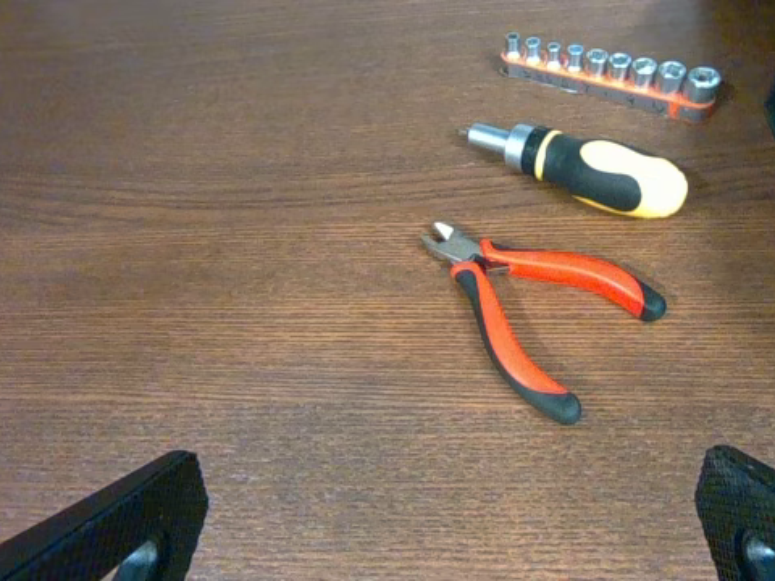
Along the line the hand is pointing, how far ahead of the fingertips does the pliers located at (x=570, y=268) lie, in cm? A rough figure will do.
13

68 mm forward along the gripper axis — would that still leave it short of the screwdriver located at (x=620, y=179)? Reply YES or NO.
YES

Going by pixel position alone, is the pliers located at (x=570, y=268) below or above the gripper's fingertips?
above

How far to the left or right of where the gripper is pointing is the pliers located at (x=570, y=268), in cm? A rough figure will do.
5 to the right

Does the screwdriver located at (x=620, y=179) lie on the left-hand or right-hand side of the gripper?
right

